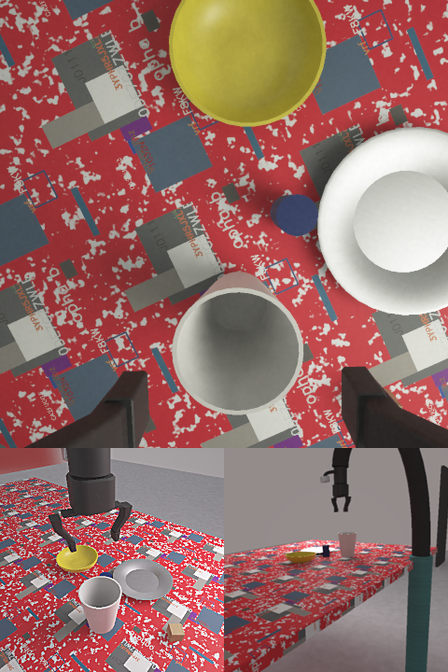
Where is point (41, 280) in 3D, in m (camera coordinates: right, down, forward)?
(-0.174, 0.054, 0.331)

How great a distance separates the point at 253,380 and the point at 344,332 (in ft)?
0.394

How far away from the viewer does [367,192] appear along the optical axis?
1.000ft

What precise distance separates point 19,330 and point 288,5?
387mm

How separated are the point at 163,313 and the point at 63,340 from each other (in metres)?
0.102

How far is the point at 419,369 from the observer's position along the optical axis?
31.9 centimetres

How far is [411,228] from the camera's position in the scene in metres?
0.305

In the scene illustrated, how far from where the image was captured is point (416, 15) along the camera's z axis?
0.294 m

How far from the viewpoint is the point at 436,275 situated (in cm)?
30.3

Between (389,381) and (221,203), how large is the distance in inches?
9.43

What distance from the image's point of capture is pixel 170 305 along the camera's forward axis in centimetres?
32.6

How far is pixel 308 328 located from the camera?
1.054 feet

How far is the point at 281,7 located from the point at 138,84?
14.3 centimetres

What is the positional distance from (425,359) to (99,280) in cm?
32.5

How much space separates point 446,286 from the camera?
299mm

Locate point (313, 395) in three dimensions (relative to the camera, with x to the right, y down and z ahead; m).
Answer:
(0.088, 0.169, 0.326)

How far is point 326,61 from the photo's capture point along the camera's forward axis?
0.302 meters

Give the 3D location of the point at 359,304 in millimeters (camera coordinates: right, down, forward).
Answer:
(130, 78, 317)
